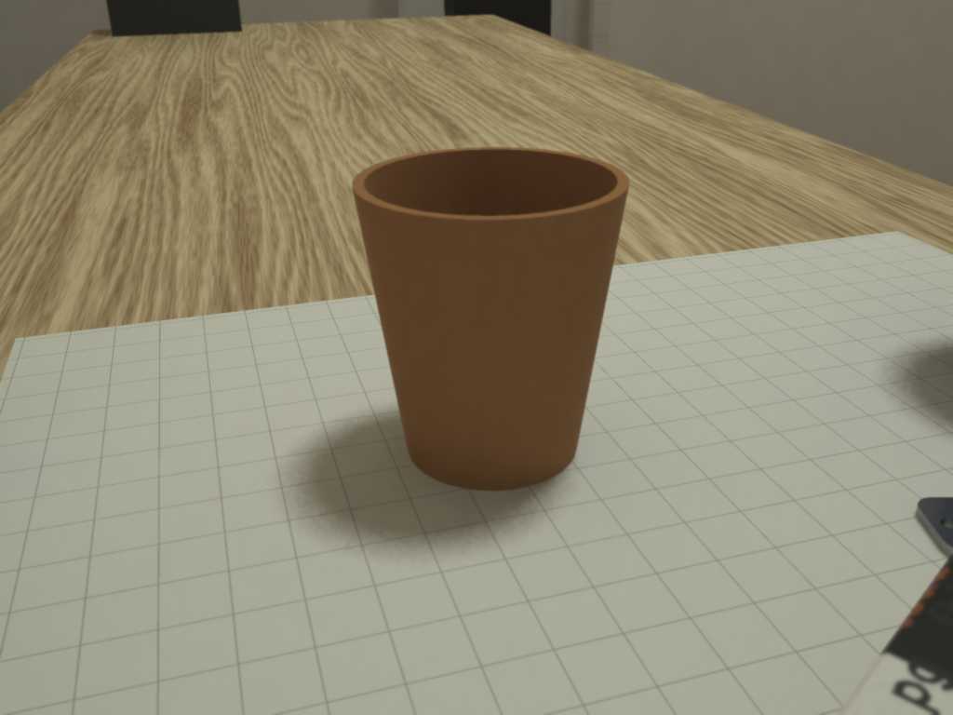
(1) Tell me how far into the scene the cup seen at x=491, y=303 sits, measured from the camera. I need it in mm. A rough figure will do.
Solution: 225
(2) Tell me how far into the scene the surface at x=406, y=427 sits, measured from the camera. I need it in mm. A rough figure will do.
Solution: 265
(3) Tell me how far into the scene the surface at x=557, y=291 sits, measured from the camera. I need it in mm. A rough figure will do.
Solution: 228
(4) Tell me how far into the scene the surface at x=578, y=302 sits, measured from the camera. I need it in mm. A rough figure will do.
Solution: 234
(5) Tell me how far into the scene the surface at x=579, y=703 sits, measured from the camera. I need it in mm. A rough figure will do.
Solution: 188
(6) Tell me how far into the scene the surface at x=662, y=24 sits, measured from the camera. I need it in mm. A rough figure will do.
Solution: 2847
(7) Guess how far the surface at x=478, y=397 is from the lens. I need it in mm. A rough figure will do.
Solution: 241
